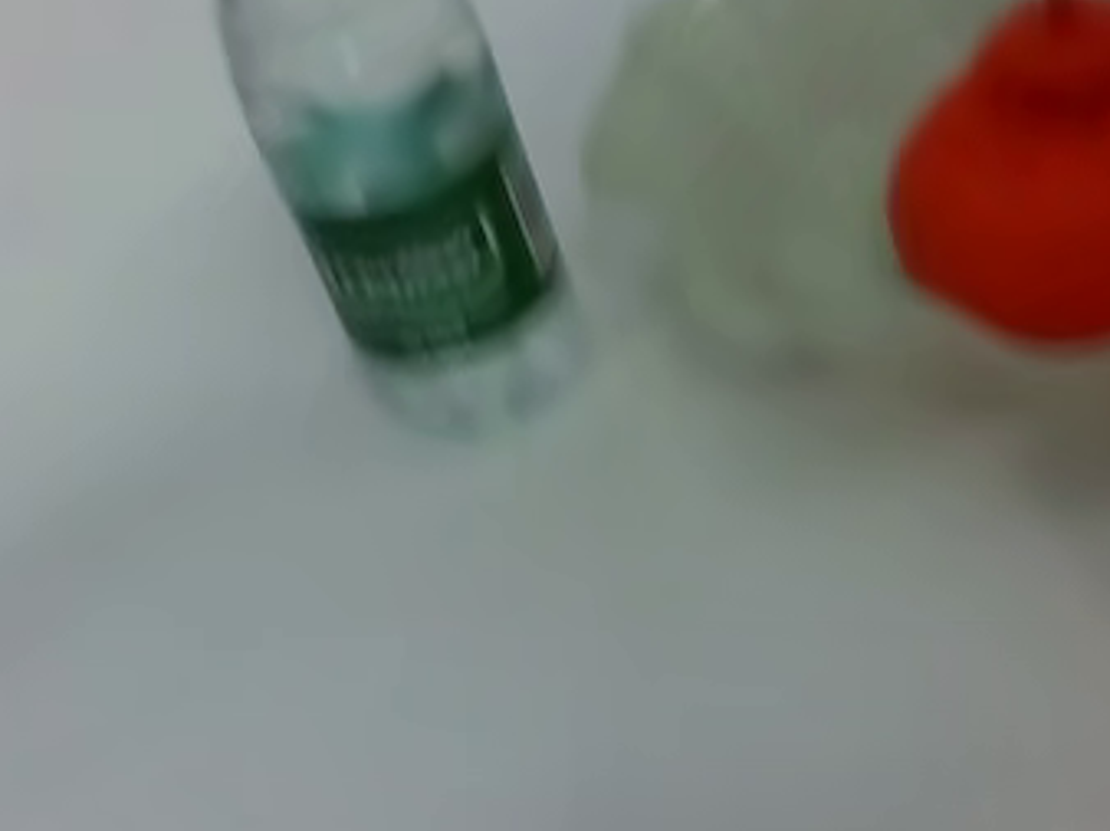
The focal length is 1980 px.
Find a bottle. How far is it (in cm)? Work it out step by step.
Location: (366, 77)
Edges: (254, 130), (483, 38)
Size in pixels = √((483 − 254)² + (130 − 38)²) = 247 px
True size ≈ 5.7 cm
Distance from the camera = focal length × true size / size in pixels = 1980 × 5.7 / 247 = 45.7 cm
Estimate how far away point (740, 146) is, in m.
0.522
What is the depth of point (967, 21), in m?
0.552
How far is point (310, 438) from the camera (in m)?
0.521
